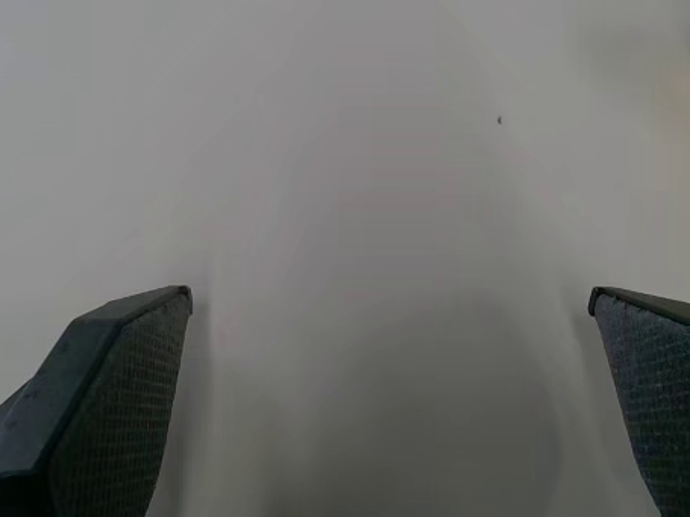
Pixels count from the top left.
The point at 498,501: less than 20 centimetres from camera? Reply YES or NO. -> YES
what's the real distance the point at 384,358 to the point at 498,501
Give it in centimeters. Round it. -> 3 centimetres
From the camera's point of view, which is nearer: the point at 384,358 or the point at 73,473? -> the point at 73,473
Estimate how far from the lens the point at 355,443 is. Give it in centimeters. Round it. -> 10 centimetres
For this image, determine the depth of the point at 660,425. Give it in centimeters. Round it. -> 8 centimetres
